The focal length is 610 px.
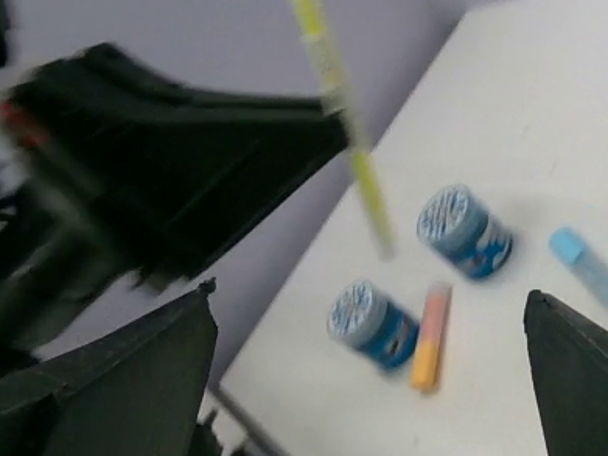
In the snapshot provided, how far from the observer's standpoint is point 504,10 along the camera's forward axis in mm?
871

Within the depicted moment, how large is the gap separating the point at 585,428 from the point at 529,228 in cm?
49.6

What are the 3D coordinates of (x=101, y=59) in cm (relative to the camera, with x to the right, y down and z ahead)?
(-8.6, -7.3, 27.9)

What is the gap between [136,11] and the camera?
2.636ft

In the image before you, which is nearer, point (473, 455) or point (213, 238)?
point (213, 238)

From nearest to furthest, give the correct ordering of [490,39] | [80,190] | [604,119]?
1. [80,190]
2. [604,119]
3. [490,39]

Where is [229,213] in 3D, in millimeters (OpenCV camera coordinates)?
(-29, -6, 253)

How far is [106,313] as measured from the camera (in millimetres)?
827

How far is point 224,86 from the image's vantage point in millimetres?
861

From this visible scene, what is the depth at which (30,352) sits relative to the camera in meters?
0.332

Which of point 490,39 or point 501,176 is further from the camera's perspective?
point 490,39

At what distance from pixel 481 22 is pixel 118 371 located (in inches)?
36.21

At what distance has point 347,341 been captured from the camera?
57.4 centimetres

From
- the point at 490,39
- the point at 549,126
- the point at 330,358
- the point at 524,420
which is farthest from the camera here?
the point at 490,39

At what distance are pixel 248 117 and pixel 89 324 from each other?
0.657 metres

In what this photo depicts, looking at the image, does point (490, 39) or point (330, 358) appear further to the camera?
point (490, 39)

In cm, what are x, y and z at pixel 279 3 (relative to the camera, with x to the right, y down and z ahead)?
(-3.3, -32.0, 88.5)

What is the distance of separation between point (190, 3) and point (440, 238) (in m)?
0.500

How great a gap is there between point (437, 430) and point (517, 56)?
1.651 feet

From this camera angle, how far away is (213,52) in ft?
2.792

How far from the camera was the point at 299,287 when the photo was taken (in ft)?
2.760

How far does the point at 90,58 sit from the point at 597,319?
387 millimetres

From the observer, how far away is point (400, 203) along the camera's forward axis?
2.529ft
